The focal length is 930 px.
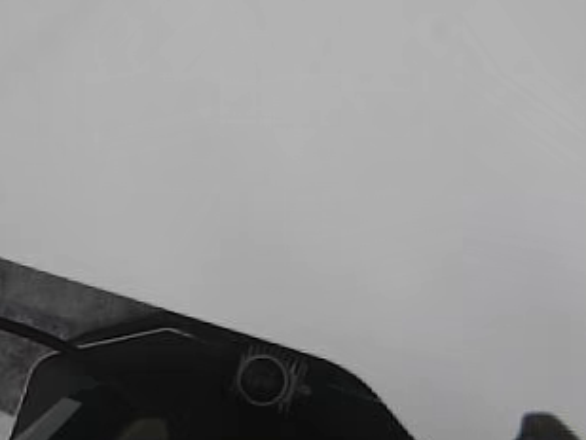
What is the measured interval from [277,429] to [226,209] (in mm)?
615

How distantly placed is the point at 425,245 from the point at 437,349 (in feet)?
0.129

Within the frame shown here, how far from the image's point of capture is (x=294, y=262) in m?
0.360

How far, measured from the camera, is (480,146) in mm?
347

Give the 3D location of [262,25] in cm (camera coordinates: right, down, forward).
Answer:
(-1.2, -7.7, 37.3)

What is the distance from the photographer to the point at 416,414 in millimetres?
343

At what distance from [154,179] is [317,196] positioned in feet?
0.221

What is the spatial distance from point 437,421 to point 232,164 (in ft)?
0.418

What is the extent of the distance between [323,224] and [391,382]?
66mm

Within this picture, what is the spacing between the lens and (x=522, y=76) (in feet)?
1.134

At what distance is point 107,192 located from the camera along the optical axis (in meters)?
0.382

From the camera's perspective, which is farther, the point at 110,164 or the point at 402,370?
the point at 110,164

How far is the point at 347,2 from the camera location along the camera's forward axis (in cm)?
36.5

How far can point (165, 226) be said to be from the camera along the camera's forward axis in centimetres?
37.4

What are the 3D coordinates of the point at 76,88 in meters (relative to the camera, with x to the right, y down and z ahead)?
(-0.088, -0.054, 0.389)

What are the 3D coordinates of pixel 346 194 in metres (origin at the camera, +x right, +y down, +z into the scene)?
(0.021, -0.010, 0.358)

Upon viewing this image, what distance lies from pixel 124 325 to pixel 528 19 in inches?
35.17

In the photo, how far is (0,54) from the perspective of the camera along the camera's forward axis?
0.399 meters

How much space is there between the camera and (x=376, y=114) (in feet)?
1.174
